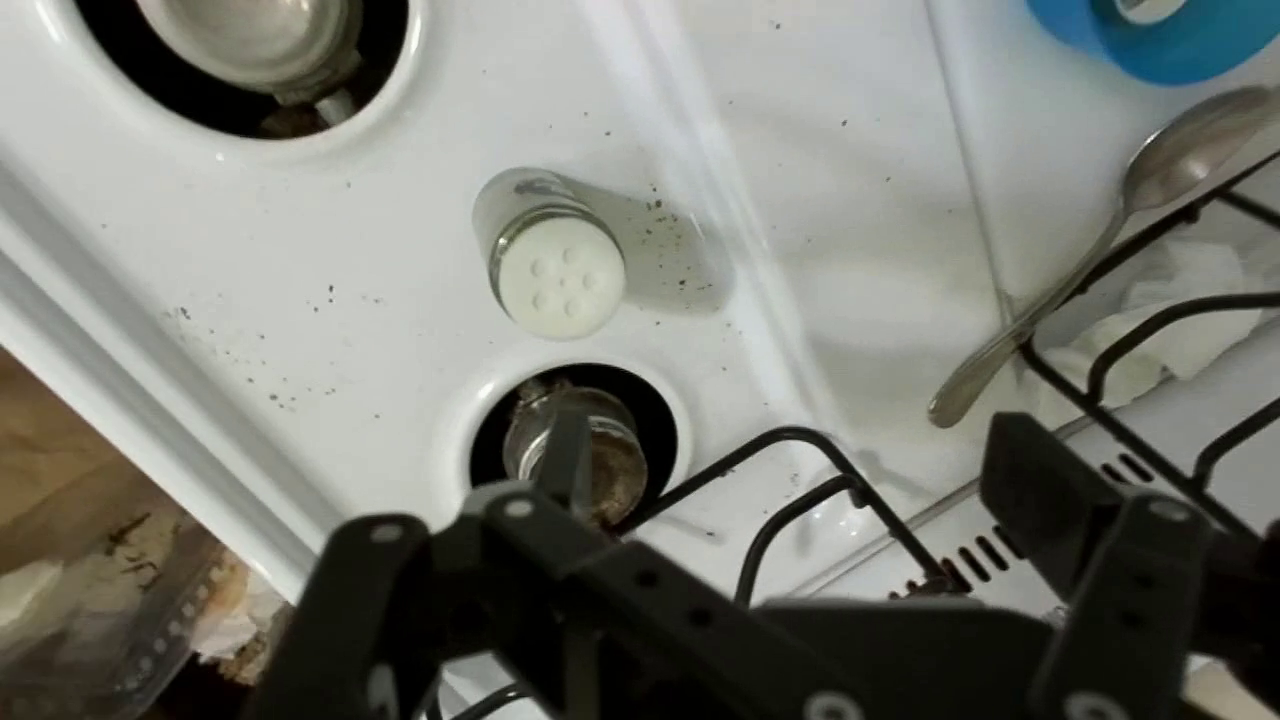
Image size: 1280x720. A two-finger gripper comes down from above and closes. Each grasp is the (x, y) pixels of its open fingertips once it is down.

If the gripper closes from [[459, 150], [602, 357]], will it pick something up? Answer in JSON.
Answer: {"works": true}

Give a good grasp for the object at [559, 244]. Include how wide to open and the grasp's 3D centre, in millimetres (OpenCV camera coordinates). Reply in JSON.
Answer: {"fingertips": [[464, 300], [628, 211]], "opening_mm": 63, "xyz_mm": [-33, -36, 247]}

